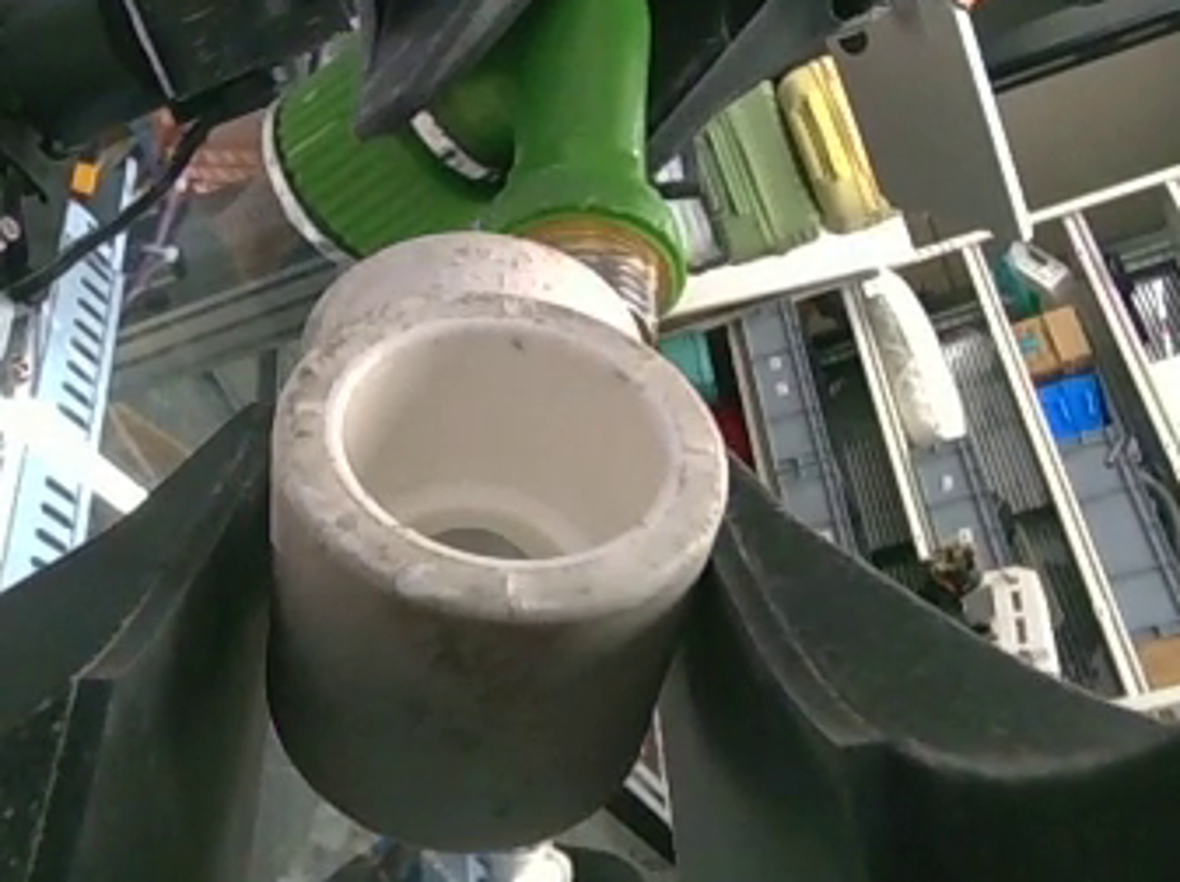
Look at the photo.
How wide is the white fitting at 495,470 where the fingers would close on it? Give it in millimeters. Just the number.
32
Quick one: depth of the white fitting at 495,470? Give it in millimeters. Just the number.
112
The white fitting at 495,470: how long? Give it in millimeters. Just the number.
56
